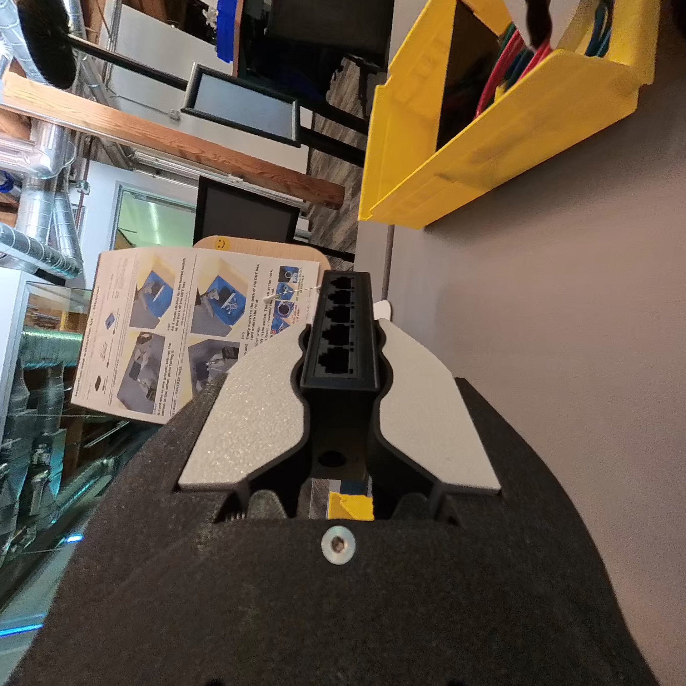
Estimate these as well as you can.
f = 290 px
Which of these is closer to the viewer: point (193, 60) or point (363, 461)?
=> point (363, 461)
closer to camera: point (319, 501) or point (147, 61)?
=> point (319, 501)
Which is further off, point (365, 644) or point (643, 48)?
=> point (643, 48)
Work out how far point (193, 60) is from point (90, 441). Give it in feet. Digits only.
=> 20.3
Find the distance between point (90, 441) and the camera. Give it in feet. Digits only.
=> 15.4
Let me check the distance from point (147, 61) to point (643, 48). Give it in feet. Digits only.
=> 20.5
